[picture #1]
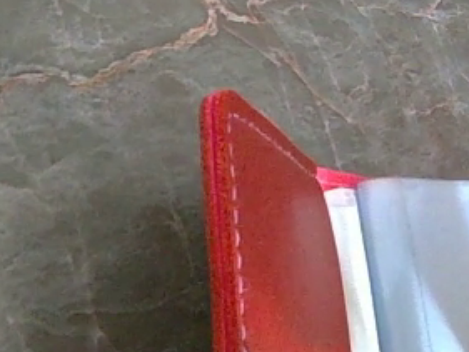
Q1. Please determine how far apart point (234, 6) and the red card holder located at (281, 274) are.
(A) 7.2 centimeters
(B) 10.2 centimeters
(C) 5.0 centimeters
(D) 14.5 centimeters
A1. A

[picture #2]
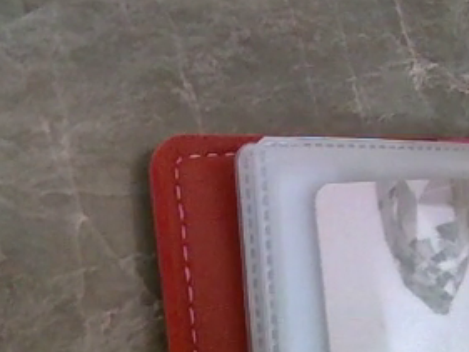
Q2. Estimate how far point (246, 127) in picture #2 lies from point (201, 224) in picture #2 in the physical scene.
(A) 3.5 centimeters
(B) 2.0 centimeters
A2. B

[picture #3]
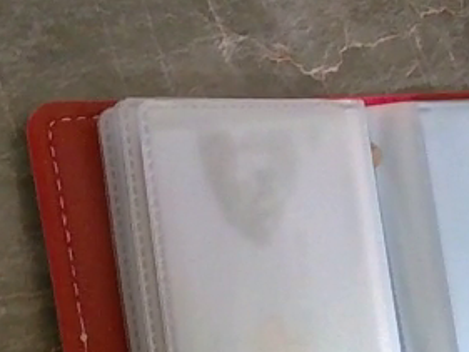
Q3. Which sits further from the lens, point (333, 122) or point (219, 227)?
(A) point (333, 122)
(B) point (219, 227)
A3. A

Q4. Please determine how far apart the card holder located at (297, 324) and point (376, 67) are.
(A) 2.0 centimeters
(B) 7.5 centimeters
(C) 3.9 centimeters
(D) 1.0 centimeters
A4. B

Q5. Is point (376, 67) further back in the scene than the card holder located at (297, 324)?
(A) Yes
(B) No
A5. A

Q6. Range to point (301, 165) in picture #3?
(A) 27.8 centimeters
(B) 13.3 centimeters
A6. B

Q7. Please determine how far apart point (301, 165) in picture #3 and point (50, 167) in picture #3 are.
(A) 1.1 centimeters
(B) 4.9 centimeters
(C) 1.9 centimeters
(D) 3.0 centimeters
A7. B

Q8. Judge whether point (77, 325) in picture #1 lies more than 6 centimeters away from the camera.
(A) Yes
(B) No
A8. A

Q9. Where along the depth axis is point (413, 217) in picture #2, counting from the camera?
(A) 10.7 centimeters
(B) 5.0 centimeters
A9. A

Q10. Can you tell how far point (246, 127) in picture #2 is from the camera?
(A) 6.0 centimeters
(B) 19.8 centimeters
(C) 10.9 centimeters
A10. C

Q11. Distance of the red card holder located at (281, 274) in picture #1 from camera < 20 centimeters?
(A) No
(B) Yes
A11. B

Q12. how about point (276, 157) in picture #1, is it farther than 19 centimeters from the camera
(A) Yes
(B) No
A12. B

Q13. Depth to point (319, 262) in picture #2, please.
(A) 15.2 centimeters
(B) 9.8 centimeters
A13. B

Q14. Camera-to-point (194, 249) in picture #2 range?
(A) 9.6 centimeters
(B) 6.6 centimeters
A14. A

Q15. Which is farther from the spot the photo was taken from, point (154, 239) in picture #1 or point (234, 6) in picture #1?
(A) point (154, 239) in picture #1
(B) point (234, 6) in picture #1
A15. B

